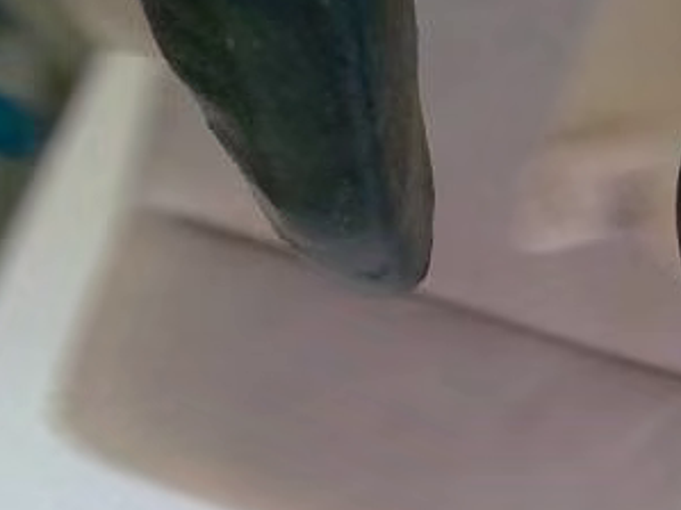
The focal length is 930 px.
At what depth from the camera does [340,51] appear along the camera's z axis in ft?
0.204

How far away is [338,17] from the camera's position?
0.198ft

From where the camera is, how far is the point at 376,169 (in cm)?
7.3

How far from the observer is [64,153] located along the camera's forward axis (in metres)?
0.841

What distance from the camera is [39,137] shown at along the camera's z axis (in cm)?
101.7

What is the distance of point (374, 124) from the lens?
0.069 m

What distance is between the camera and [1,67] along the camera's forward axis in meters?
1.026

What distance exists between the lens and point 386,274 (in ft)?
0.312
